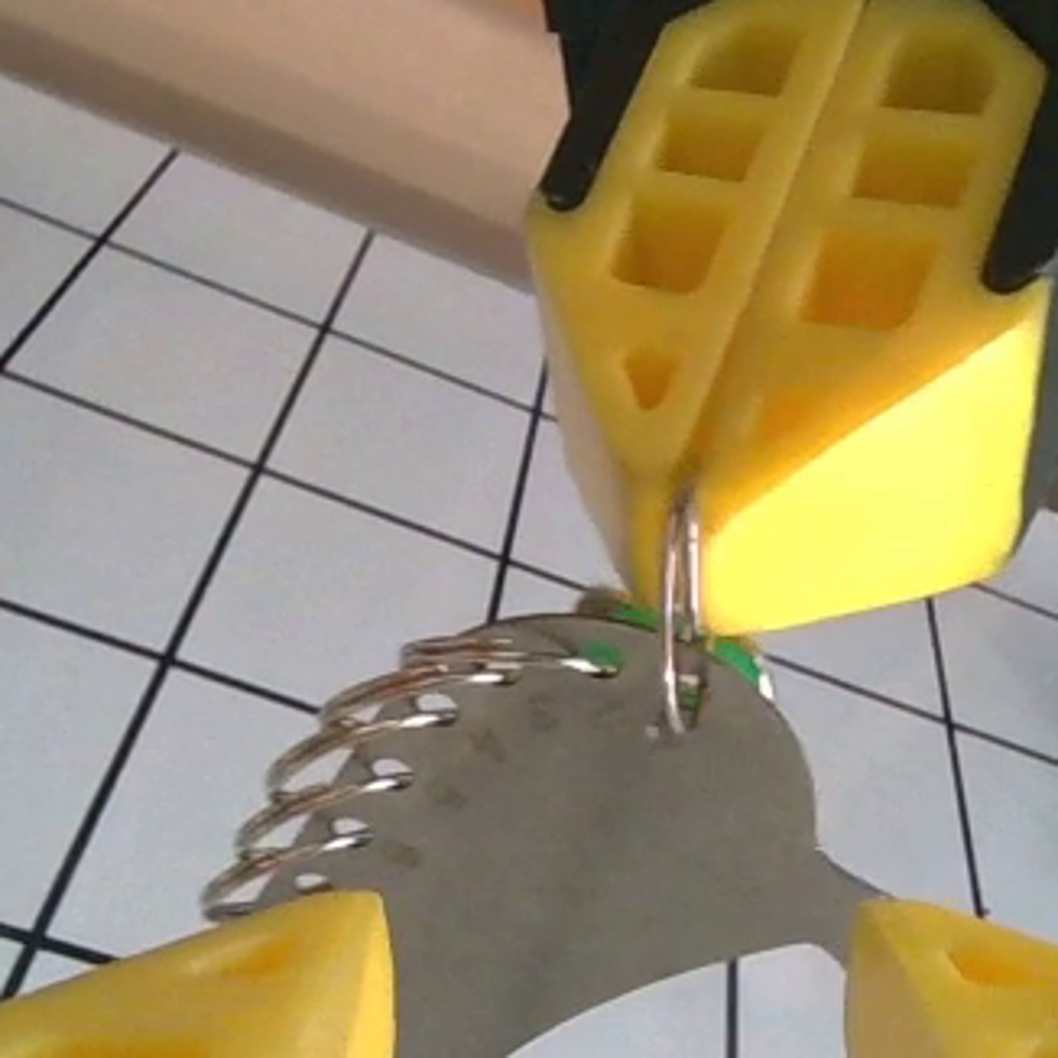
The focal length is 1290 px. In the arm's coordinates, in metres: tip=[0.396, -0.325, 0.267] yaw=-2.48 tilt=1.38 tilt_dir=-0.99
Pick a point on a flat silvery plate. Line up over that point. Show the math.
Flat silvery plate: at (543, 829)
Where the gripper would land: below the picture
Offset right in the picture ≈ -0.001 m
Offset up in the picture ≈ 0.023 m
Picture right, in the arm's axes = (cos(yaw), sin(yaw)) = (cos(-2.48), sin(-2.48)) = (-0.789, -0.614)
Picture up, in the arm's axes = (-sin(yaw), cos(yaw)) = (0.614, -0.789)
Move = offset right · picture right + offset up · picture up = -0.001 · (-0.789, -0.614) + 0.023 · (0.614, -0.789) = (0.015, -0.018) m
Goal = tip + move = (0.396, -0.325) + (0.015, -0.018) = (0.411, -0.343) m
Distance to move = √(0.015² + (-0.018)²) = 0.023 m
Lined up before the move (within 0.02 m)? 0.023 ≥ 0.02, so no
